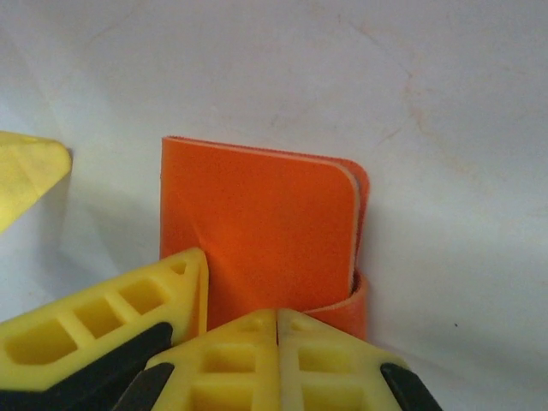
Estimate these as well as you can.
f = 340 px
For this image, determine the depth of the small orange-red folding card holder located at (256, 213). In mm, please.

98 mm

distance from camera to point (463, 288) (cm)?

8.5 cm

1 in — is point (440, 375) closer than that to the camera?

no

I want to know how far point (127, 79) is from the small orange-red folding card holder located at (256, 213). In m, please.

0.083 m

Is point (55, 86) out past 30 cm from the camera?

no

